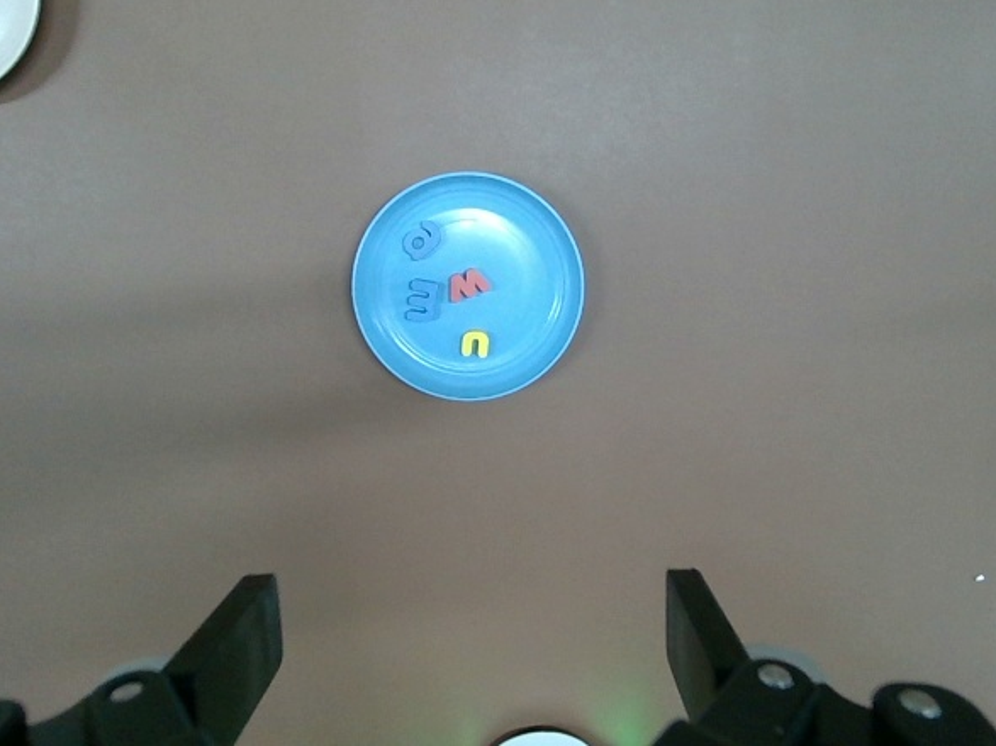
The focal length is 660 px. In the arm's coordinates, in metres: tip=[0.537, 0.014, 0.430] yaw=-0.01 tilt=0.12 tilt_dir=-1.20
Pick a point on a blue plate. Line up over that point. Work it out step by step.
Blue plate: at (467, 272)
Spot straight below the gripper: (478, 300)
Gap right in the picture ≈ -0.009 m
Gap up in the picture ≈ 0.025 m
Picture right, in the arm's axes = (cos(yaw), sin(yaw)) = (cos(-0.01), sin(-0.01)) = (1.000, -0.010)
Picture up, in the arm's axes = (-sin(yaw), cos(yaw)) = (0.010, 1.000)
Move = gap right · picture right + gap up · picture up = -0.009 · (1.000, -0.010) + 0.025 · (0.010, 1.000) = (-0.009, 0.025) m
Goal = tip + move = (0.537, 0.014) + (-0.009, 0.025) = (0.528, 0.039) m
Distance to move = √((-0.009)² + 0.025²) = 0.027 m
Lined up before the move (within 0.02 m)? 0.027 ≥ 0.02, so no
